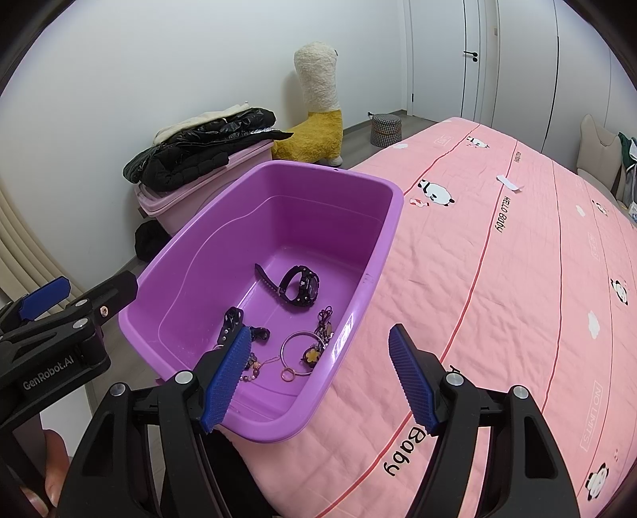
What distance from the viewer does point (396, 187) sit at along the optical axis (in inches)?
12.68

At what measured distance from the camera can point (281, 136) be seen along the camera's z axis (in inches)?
42.17

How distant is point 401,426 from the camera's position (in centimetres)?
28.7

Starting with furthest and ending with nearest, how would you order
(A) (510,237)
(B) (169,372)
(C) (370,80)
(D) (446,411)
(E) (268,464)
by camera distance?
(C) (370,80) → (A) (510,237) → (E) (268,464) → (B) (169,372) → (D) (446,411)

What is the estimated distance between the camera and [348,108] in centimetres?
195.5

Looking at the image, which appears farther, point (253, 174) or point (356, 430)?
point (253, 174)

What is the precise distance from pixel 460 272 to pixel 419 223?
0.503 feet

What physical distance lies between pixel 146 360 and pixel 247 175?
0.310 metres

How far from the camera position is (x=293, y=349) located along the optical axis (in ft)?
1.230

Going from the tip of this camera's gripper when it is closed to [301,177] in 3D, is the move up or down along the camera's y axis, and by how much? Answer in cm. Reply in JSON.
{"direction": "up", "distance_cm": 19.4}

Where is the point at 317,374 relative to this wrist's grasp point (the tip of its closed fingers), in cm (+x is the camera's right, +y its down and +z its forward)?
(-0.3, 4.1, 4.5)

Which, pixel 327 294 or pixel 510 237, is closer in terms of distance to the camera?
pixel 327 294

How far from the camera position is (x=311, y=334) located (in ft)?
1.264

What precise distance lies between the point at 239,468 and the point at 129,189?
1.438 metres

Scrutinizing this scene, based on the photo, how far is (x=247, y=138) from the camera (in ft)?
3.150

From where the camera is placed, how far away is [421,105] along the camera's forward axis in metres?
2.292

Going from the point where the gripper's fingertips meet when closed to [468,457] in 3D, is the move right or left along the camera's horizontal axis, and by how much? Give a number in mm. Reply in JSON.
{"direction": "right", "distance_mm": 39}

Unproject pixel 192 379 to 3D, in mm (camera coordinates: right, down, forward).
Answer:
(-45, 38, 71)

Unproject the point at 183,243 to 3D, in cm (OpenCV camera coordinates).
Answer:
(-18.3, -3.8, 29.1)

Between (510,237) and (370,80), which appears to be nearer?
(510,237)

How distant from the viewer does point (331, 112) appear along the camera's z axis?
55.09 inches

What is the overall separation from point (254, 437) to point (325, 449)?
0.624 ft

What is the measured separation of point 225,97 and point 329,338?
151.0 centimetres

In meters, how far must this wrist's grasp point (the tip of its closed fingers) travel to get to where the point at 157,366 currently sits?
0.166

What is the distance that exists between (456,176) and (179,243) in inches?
30.16

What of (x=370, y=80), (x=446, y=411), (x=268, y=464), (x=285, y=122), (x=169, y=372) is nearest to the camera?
(x=446, y=411)

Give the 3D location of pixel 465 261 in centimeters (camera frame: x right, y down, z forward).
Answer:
(30.7, -2.2, 45.3)
